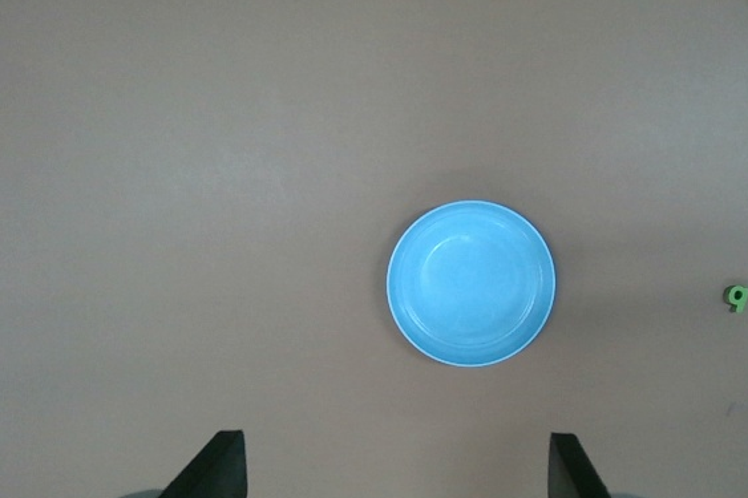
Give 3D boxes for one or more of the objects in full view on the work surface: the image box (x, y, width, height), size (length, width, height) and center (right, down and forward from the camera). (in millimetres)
1. blue plate: [387, 201, 168, 166], [195, 193, 22], [117, 43, 615] mm

